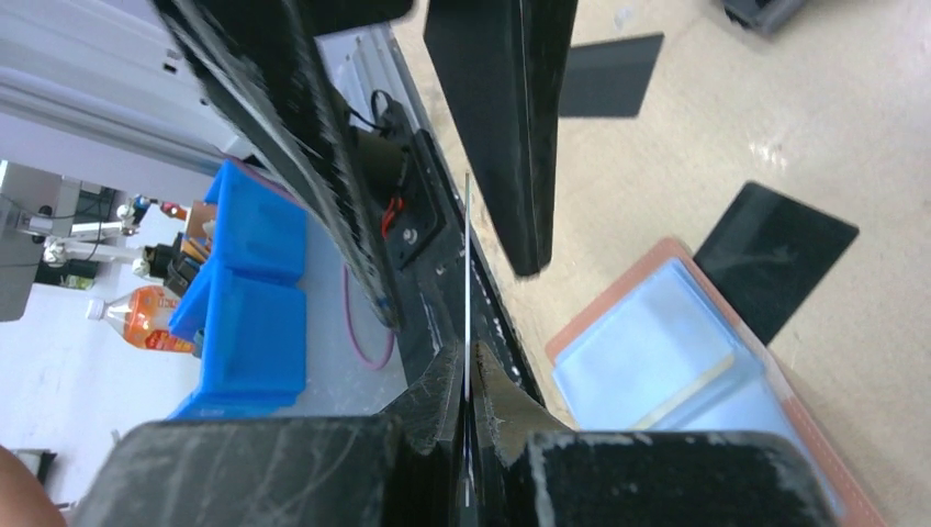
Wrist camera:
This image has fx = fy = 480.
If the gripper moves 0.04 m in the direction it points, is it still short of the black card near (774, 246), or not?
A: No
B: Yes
B

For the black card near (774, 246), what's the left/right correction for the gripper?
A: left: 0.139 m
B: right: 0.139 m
B

